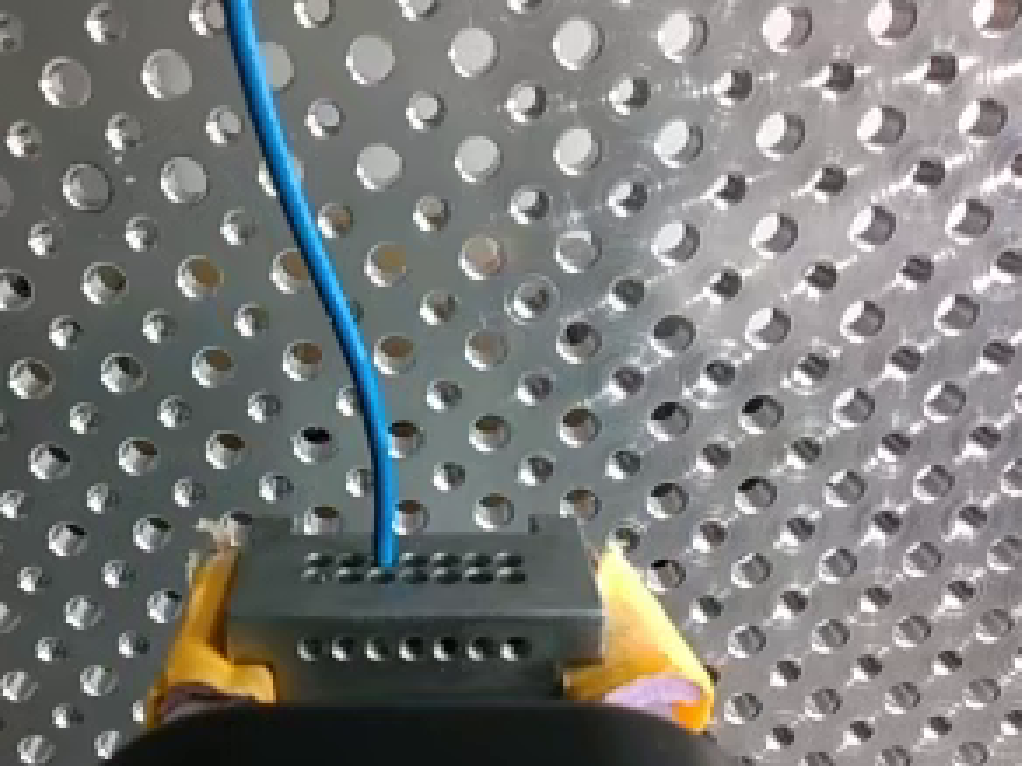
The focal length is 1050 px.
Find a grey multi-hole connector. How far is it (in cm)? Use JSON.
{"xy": [460, 624], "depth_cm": 12.1}
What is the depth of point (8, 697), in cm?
26.8
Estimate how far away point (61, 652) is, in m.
0.265
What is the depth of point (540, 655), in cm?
12.3
